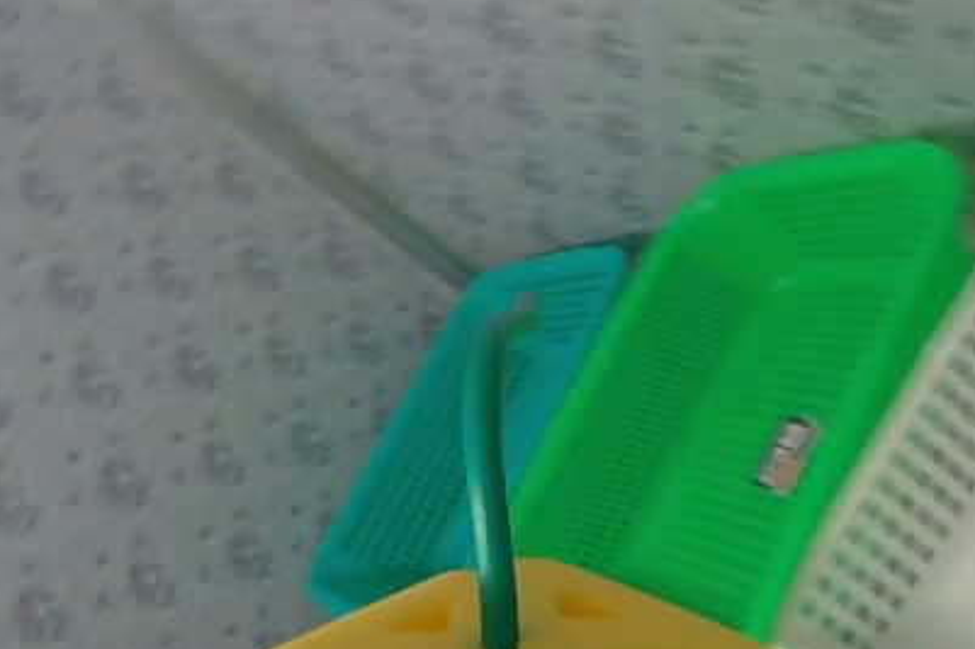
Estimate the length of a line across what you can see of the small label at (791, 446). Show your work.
True span ≈ 5.3 cm
Edge pixels: (770, 490), (804, 420)
Span in the image = sqrt((804 - 770)^2 + (490 - 420)^2) = 78 px
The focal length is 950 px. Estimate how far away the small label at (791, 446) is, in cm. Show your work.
Depth = focal length * true span / span in the image = 950 * 5.3 / 78 = 64.6 cm
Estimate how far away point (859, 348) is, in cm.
64.1
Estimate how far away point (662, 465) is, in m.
0.713
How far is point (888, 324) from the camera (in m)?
0.500
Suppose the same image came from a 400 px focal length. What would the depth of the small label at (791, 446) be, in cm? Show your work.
Depth = focal length * true span / span in the image = 400 * 5.3 / 78 = 27.2 cm
